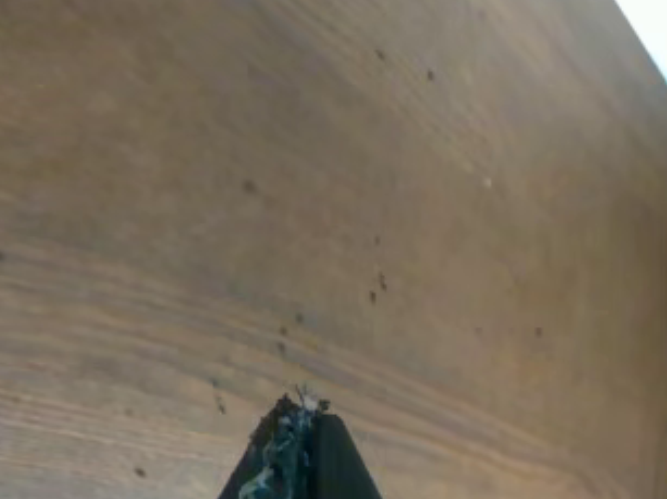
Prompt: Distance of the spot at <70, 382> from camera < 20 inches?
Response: yes

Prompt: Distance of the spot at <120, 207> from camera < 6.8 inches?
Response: no

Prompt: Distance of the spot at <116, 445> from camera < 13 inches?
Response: yes

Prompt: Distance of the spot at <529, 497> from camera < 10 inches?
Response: no

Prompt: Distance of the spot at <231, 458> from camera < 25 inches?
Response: yes

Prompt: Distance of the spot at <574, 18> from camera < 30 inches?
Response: yes

